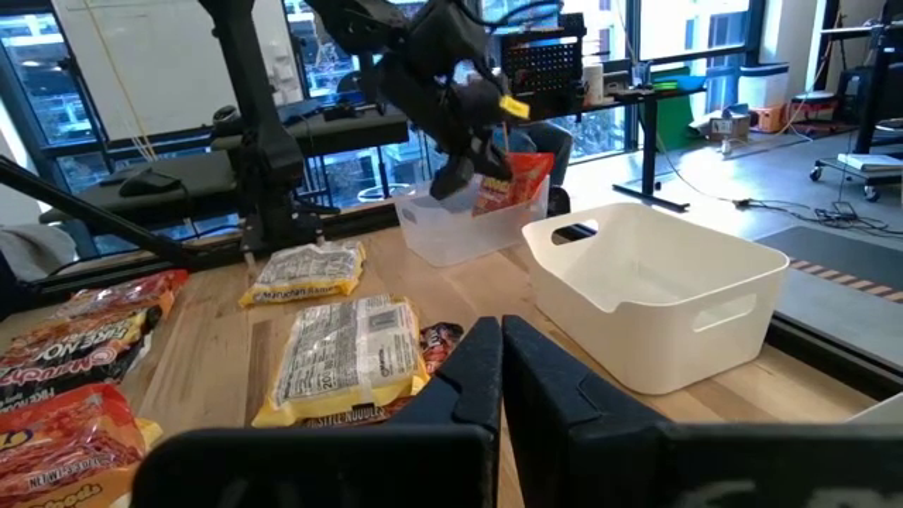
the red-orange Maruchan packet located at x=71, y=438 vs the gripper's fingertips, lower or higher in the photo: Lower.
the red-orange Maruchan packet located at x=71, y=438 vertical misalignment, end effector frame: Down: 0.140 m.
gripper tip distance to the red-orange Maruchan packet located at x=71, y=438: 0.301 m.
